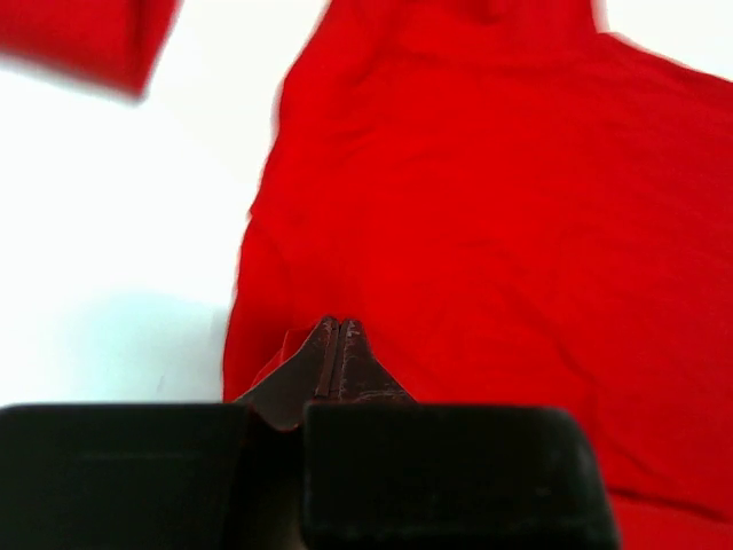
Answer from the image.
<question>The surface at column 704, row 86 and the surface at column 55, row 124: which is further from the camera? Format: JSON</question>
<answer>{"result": "surface at column 704, row 86"}</answer>
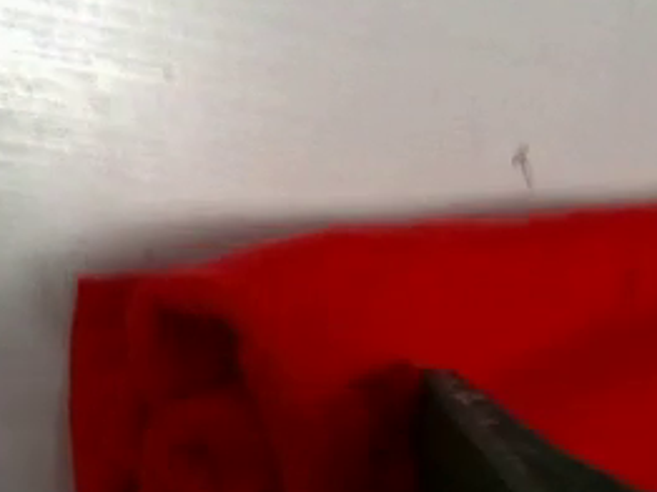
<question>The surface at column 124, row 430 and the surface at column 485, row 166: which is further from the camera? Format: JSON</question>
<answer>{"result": "surface at column 485, row 166"}</answer>
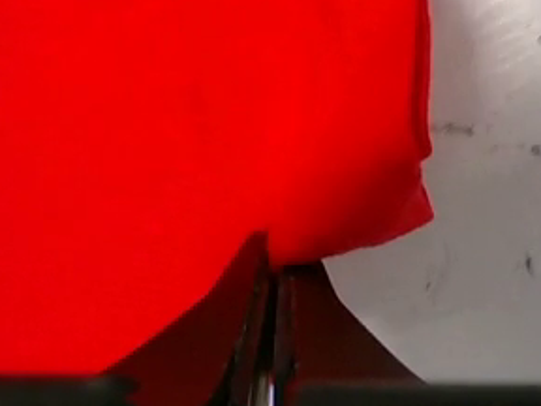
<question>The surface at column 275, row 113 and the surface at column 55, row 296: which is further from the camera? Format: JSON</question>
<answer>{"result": "surface at column 55, row 296"}</answer>
